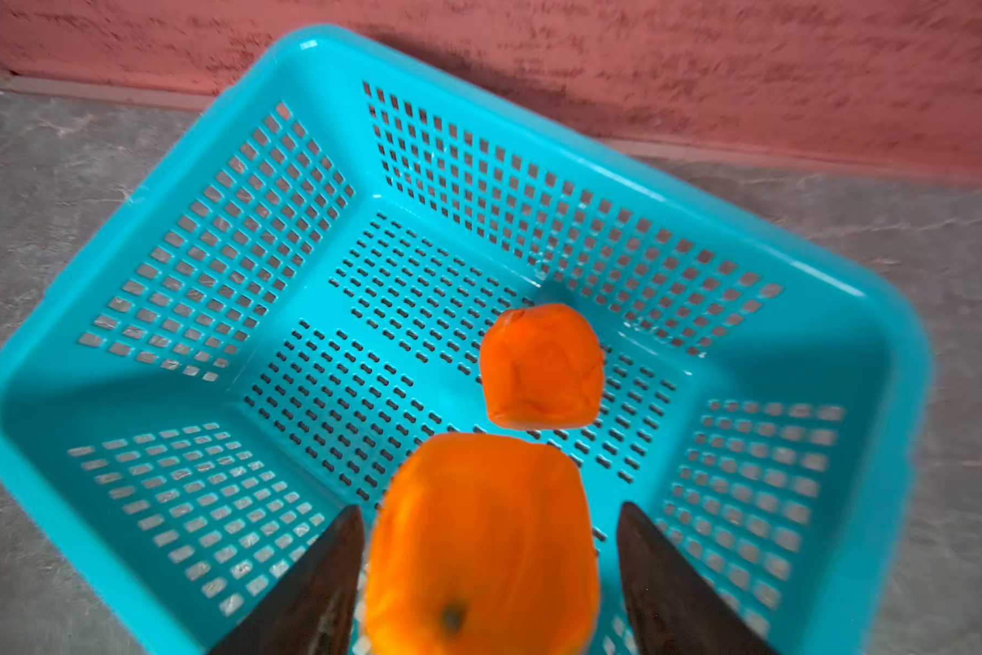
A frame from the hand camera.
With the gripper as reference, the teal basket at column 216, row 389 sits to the left.
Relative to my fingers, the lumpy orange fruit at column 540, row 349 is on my right.
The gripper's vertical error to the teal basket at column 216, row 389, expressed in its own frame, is 71 mm down.
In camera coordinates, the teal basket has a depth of 264 mm.
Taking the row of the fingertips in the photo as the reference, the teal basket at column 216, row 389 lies above it.
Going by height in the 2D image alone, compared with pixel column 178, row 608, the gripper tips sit higher.
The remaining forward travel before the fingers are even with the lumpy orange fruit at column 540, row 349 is 105 mm.
